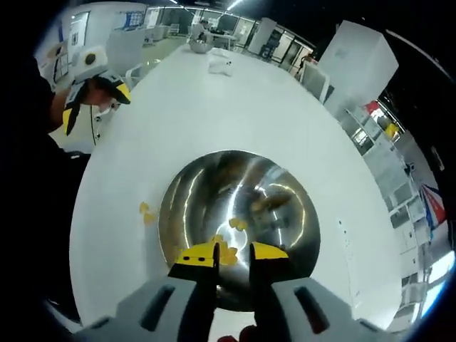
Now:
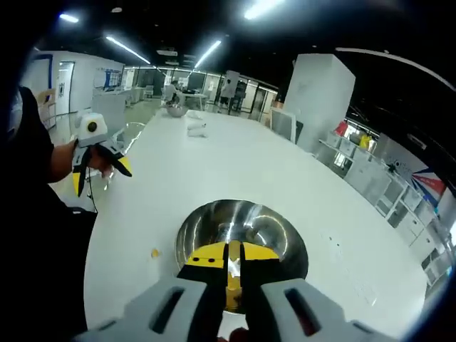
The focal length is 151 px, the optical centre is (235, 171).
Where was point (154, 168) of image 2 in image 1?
[163, 103]
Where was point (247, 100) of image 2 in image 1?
[280, 50]
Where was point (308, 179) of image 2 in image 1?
[332, 147]
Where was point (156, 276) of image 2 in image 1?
[142, 237]
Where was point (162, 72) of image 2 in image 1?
[191, 11]
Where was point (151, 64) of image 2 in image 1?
[178, 4]
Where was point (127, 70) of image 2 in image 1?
[151, 10]
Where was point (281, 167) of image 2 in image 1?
[306, 124]
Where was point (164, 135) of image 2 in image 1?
[181, 69]
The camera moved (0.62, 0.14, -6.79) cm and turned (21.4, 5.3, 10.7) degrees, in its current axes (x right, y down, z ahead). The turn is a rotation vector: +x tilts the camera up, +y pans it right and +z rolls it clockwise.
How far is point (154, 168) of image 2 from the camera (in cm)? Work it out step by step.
Match in image 1: (163, 103)
Lens distortion: too large to triangulate
Estimated depth ≈ 44.3 cm
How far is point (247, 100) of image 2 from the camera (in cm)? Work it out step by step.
Match in image 1: (280, 50)
Lens distortion: too large to triangulate
Estimated depth ≈ 600.9 cm
